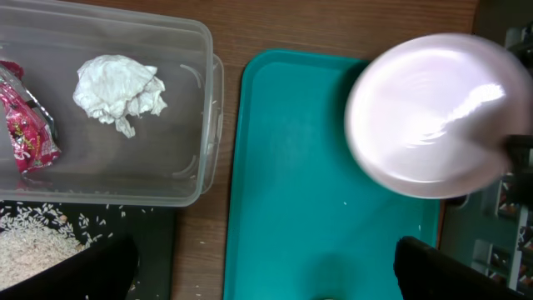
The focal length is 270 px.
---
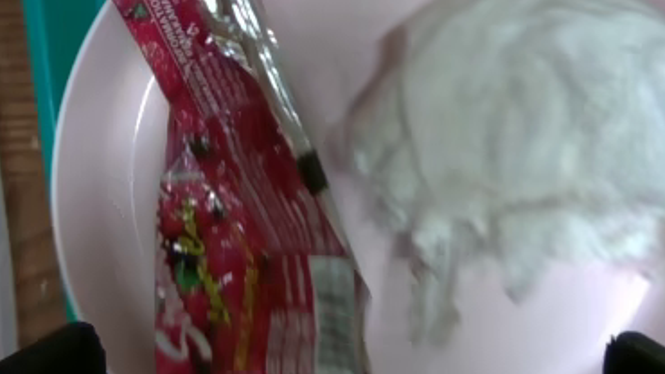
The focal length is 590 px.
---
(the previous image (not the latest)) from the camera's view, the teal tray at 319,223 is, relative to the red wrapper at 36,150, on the right.
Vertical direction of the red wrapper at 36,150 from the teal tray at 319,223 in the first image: up
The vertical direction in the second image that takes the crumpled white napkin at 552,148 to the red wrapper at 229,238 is down.
